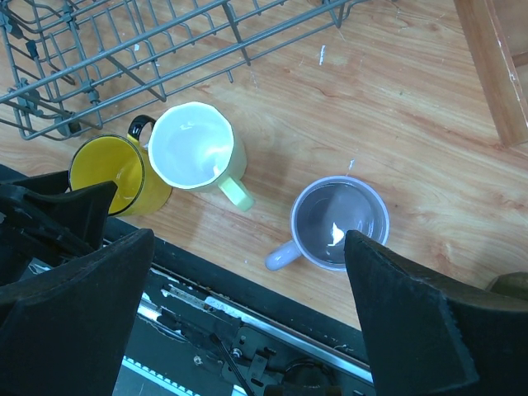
Input: Would a person facing the camera see the cream mug at (x=196, y=153) to the left of the handle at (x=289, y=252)?
Output: no
Input: Which of the cream mug at (x=196, y=153) or the handle survives longer if the picture is cropped downward from its top?
Output: the handle
Input: An arrow in the image starts at the handle and ends at the cream mug at (x=196, y=153). Ignoring vertical movement, which way does it point, right or left?
Output: left
Input: Which of the handle or the cream mug at (x=196, y=153) sits with a smaller gap to the image's upper border?
Output: the cream mug
